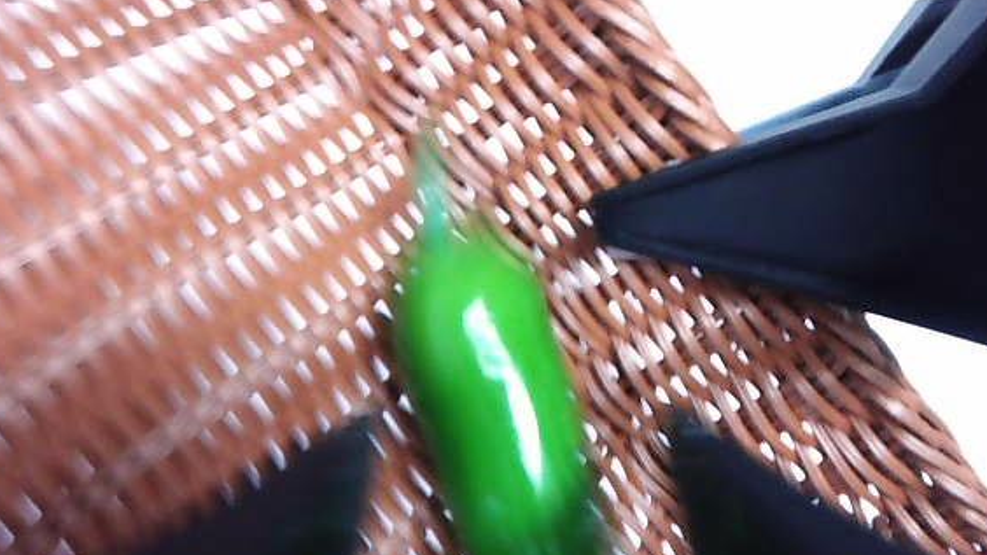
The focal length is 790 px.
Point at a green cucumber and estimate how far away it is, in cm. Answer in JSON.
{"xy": [494, 414], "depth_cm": 14.1}
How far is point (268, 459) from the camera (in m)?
0.14
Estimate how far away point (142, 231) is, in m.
0.14
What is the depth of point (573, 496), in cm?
14.3
